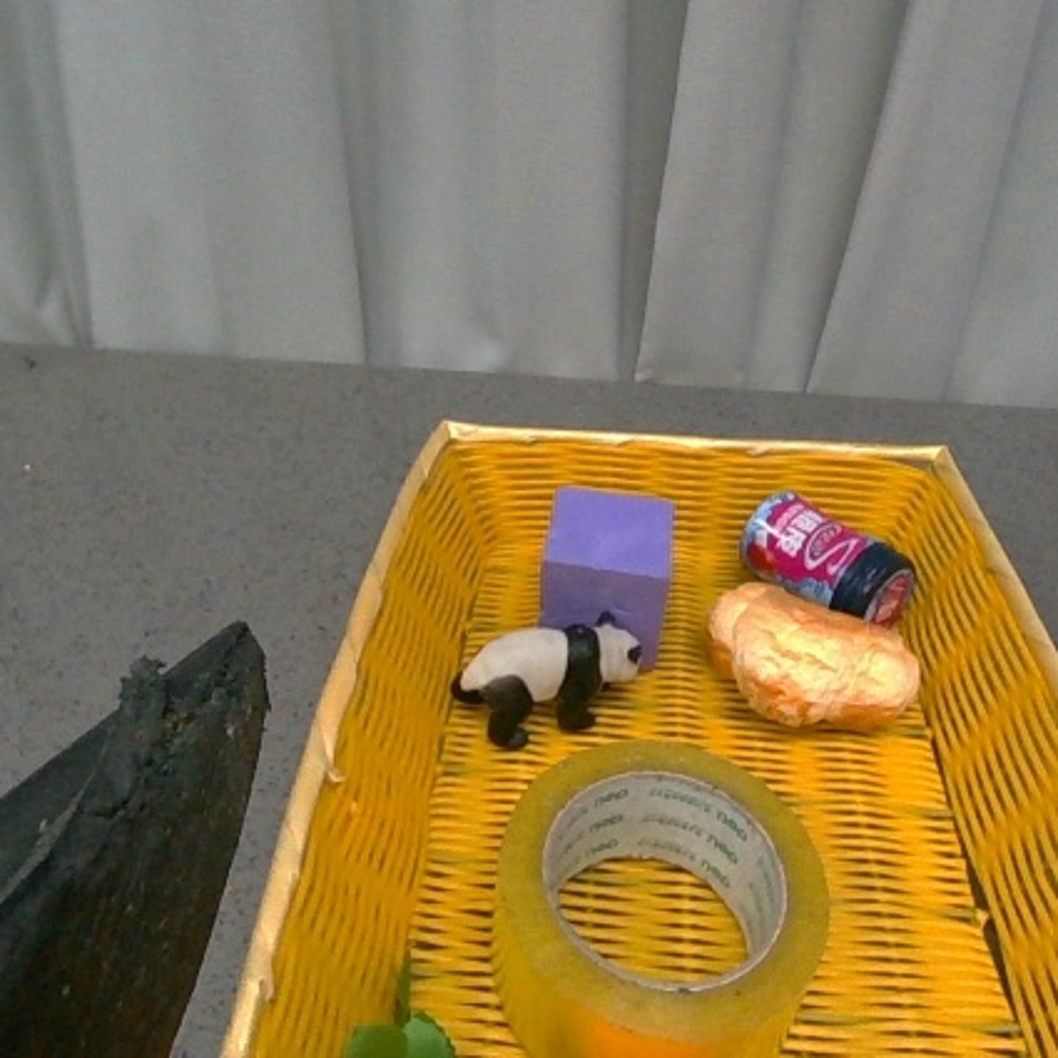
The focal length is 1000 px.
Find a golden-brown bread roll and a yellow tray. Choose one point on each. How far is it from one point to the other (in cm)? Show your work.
Golden-brown bread roll: pixel (807, 665), depth ≈ 42.4 cm
Yellow tray: pixel (967, 827), depth ≈ 41.0 cm
Offset in the image plane ≈ 9.1 cm
Depth offset = 42.4 − 41.0 = 1.4 cm
Distance = √(offset in the image plane² + depth offset²) = √(9.1² + 1.4²) = 9.2 cm
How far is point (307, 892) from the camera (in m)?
0.313
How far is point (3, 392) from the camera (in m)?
0.686
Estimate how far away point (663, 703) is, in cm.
46.5
